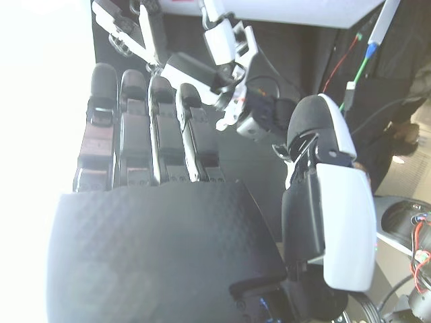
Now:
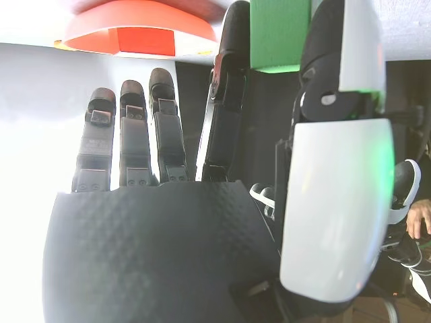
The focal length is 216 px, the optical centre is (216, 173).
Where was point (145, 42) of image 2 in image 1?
out of view
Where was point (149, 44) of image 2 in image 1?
out of view
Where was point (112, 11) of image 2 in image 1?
out of view
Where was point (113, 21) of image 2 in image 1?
out of view
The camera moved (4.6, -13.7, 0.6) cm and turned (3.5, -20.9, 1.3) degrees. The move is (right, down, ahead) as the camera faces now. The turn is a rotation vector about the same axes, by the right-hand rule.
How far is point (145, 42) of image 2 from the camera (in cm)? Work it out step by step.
Same point in image 1: out of view, so can't triangulate
Depth ≈ 21.1 cm
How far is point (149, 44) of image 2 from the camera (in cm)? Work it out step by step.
Same point in image 1: out of view, so can't triangulate
Depth ≈ 21.4 cm
